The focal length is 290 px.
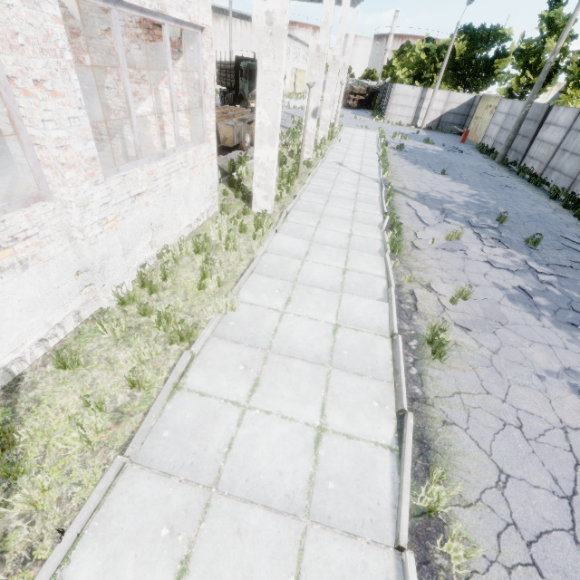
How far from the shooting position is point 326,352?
474cm

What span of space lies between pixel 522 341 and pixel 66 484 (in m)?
7.26

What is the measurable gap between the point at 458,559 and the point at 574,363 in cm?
448

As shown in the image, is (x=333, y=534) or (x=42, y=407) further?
(x=42, y=407)

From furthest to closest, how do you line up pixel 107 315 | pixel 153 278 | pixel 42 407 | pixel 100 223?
1. pixel 153 278
2. pixel 107 315
3. pixel 100 223
4. pixel 42 407

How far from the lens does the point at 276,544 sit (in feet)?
9.05

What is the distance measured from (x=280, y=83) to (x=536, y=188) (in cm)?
1624

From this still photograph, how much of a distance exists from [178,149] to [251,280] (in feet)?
10.8

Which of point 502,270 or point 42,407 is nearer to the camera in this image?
point 42,407

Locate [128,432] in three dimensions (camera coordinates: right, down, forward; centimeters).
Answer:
(-190, 168, 341)

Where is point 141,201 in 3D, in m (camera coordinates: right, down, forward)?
(-2.75, -1.64, 5.39)

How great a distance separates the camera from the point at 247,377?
13.8 feet

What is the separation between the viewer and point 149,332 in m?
4.67

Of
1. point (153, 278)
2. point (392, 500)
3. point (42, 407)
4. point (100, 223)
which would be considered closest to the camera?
point (392, 500)

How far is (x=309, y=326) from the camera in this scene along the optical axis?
17.0ft

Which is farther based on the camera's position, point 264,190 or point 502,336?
point 264,190

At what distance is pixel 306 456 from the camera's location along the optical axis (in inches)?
135

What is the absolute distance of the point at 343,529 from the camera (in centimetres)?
291

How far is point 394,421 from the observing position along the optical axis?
154 inches

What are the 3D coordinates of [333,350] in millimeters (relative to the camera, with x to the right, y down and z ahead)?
(713, 998, 4805)

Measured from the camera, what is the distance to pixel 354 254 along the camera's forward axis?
293 inches

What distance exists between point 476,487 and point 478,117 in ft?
118

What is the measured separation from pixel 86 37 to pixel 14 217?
6.20 m
